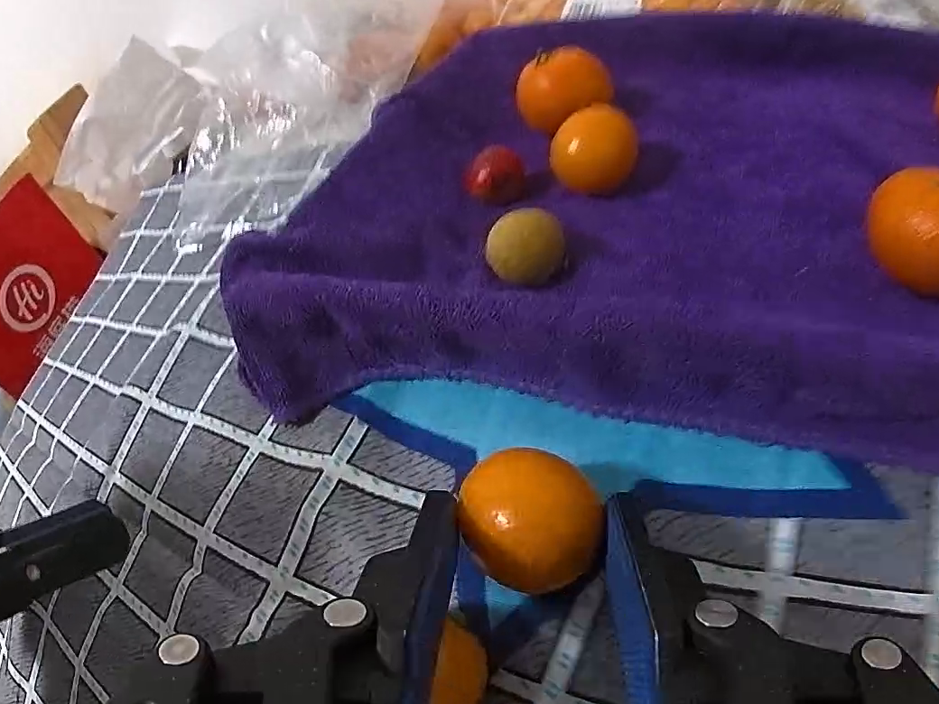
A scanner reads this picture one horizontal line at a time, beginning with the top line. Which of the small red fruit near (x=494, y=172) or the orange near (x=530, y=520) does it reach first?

the small red fruit

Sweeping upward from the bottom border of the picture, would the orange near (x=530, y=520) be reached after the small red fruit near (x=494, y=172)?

no

